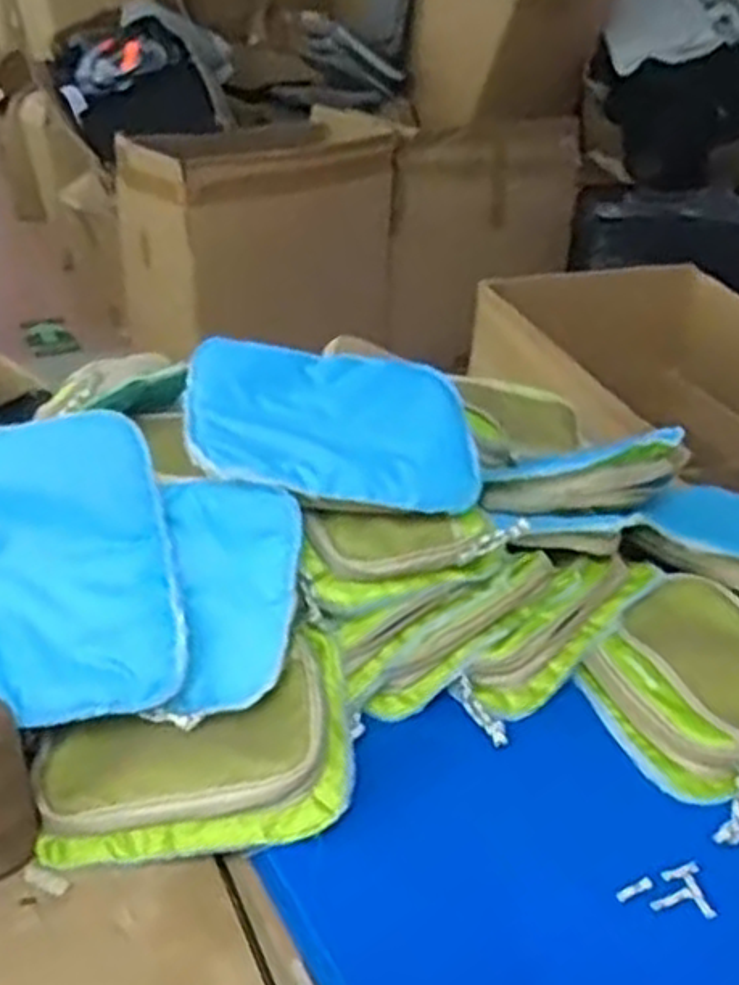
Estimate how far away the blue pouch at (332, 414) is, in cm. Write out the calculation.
Endpoints: (182, 411), (475, 442)
Physical size: about 23.1 cm
Apparent size = sqrt((475 - 182)^2 + (442 - 411)^2) = 295 px
Focal length: about 990 px
Depth = focal length * physical size / apparent size = 990 * 23.1 / 295 = 77.5 cm
